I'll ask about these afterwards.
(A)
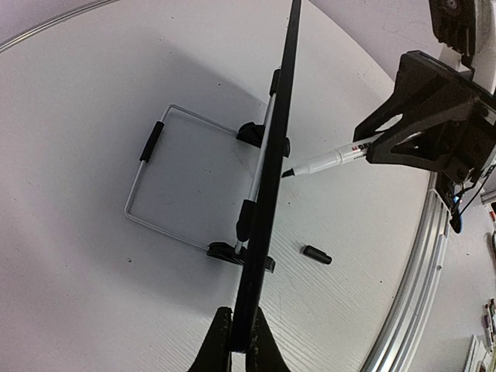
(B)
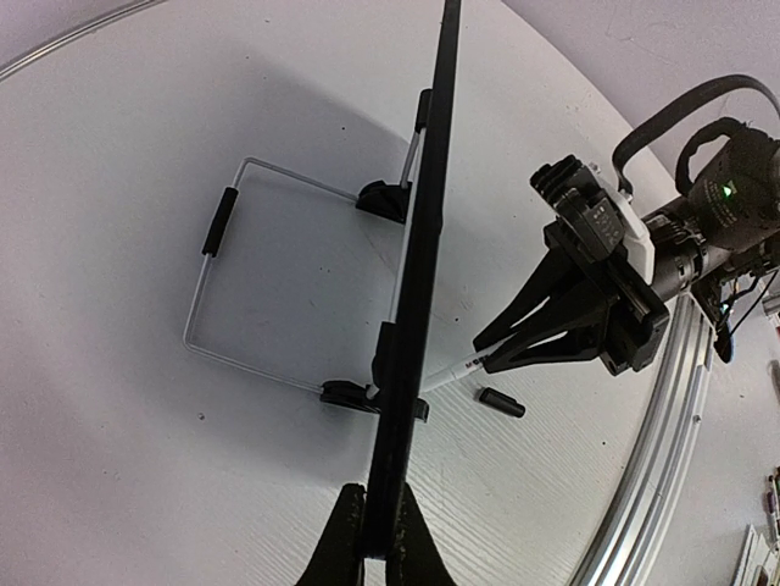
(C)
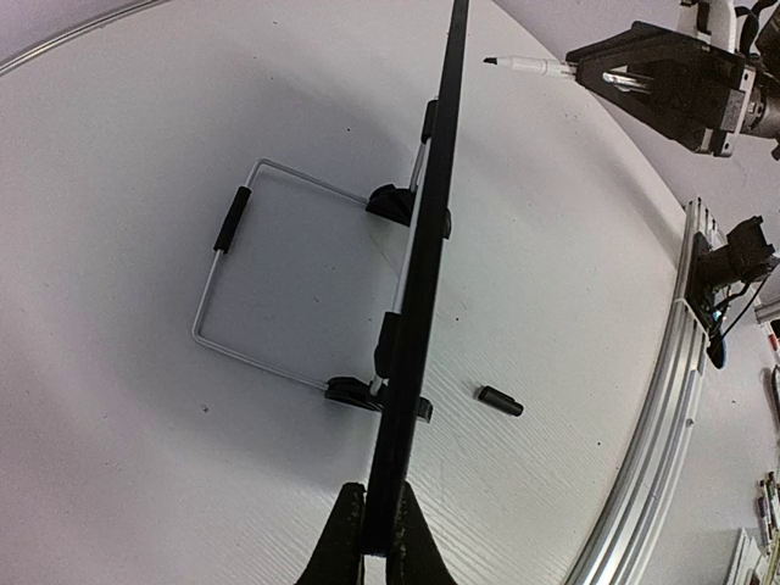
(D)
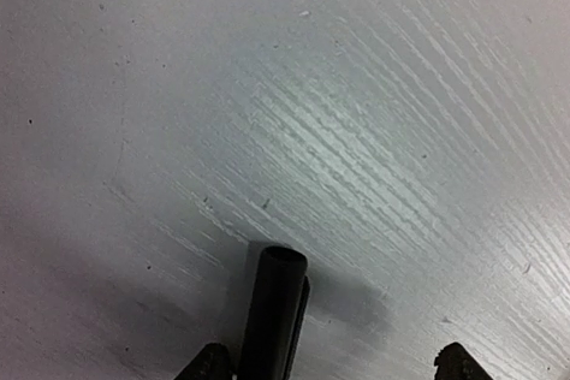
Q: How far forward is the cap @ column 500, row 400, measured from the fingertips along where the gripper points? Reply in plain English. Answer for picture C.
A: Only counting the approach direction, the cap @ column 500, row 400 is forward of the fingertip plane by 18.8 centimetres.
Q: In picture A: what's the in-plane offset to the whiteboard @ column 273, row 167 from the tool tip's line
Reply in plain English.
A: The horizontal and vertical correction to target the whiteboard @ column 273, row 167 is 0.9 centimetres to the right and 5.7 centimetres up.
